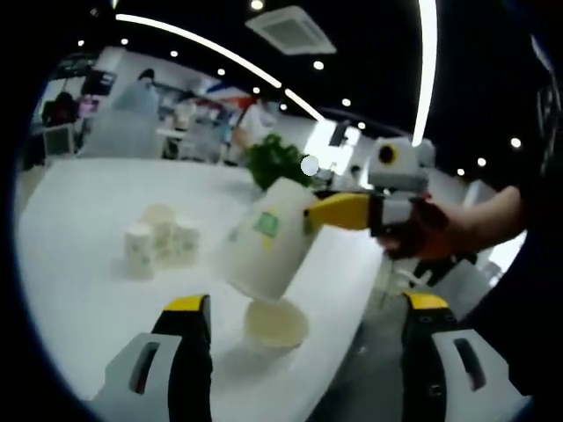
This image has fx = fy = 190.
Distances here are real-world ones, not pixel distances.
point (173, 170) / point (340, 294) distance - 922 mm
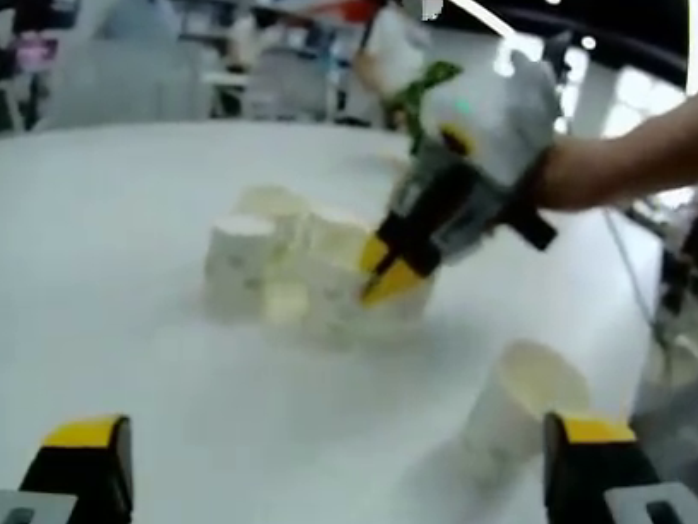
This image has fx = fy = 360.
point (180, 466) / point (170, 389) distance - 64 mm
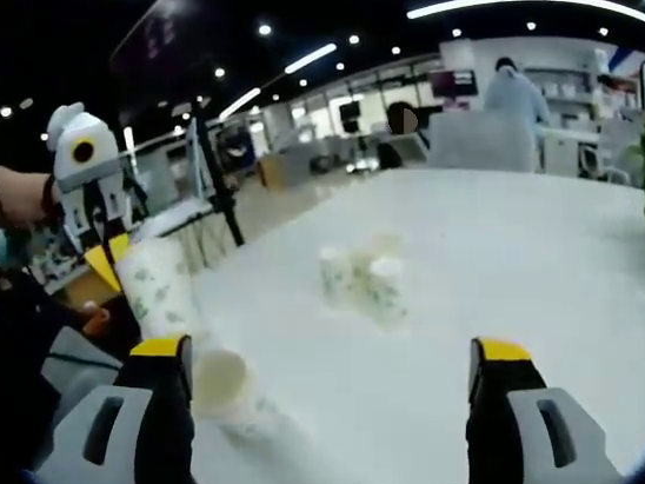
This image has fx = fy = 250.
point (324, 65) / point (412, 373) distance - 6105 mm
